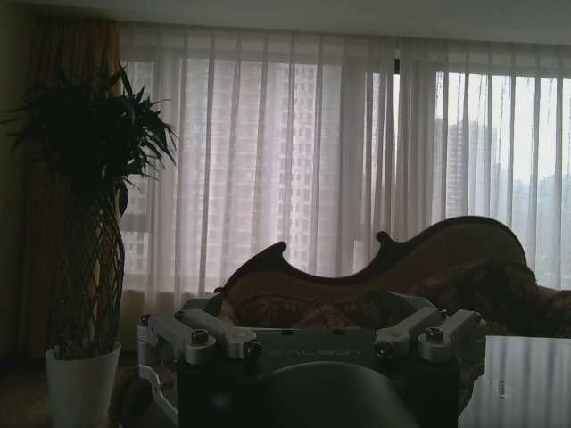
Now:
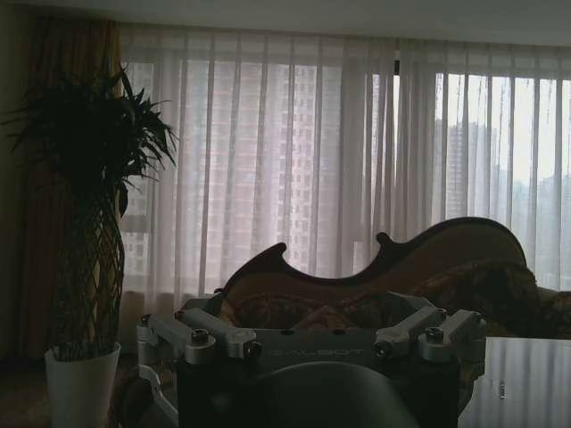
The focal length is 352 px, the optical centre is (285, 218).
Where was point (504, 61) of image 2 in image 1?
[504, 59]
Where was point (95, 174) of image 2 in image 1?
[94, 173]
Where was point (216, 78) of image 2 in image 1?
[216, 76]
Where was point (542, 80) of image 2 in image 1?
[542, 79]
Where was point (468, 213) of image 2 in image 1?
[469, 212]
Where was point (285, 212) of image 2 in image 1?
[285, 211]
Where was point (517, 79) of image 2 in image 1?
[517, 78]
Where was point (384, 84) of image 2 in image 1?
[385, 83]
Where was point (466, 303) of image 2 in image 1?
[466, 303]
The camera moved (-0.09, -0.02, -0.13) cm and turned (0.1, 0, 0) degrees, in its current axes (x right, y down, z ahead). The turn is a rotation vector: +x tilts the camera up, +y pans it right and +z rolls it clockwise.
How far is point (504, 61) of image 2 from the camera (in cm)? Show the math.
Same point in image 1: (504, 59)
Lens distortion: small
With the camera's turn undone = (504, 59) rotated by (-0.1, 0, 0) degrees = (504, 60)
Disparity in y = 60 - 61 = -1 px, too small to triangulate
Depth by eye: about 252.4 cm
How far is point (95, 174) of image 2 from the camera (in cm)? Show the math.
Same point in image 1: (94, 173)
Lens distortion: small
With the camera's turn undone = (94, 173) rotated by (-0.1, 0, 0) degrees = (94, 174)
Disparity in x = 94 - 95 = -1 px, too small to triangulate
Depth by eye: about 166.4 cm
